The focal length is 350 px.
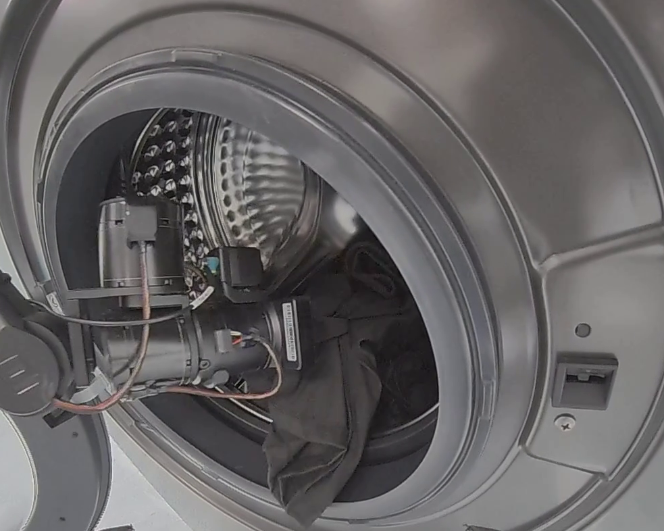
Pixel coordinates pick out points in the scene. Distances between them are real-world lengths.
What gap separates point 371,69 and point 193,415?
322 mm

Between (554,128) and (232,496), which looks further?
(232,496)

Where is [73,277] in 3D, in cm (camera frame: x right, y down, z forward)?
(-20.2, 0.0, 23.6)

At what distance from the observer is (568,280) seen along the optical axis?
0.100 m

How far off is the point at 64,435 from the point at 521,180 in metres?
0.399

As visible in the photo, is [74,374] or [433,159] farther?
[74,374]

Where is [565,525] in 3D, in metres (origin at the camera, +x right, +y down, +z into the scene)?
(0.125, 0.122, 0.129)

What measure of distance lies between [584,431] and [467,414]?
0.049 m

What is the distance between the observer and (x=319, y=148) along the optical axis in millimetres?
115

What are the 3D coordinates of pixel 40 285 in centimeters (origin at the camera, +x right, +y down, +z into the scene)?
(-26.8, 0.4, 26.3)

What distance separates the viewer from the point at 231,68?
11.4 centimetres

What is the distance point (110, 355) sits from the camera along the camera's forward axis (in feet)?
0.546

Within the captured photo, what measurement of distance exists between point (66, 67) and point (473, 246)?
197 millimetres

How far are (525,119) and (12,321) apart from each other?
0.780 feet

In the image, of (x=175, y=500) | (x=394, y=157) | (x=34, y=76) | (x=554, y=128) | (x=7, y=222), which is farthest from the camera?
(x=175, y=500)

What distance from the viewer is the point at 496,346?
119 millimetres

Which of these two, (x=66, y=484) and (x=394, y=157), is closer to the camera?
(x=394, y=157)

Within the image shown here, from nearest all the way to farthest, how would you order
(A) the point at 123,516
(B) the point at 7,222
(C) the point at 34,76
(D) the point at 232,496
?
(C) the point at 34,76 < (B) the point at 7,222 < (D) the point at 232,496 < (A) the point at 123,516

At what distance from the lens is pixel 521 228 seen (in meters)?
0.102

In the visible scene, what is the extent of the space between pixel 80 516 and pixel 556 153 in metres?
0.494

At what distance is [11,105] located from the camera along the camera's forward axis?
16.4 cm

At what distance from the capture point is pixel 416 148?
0.106 m

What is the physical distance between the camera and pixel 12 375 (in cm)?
13.9
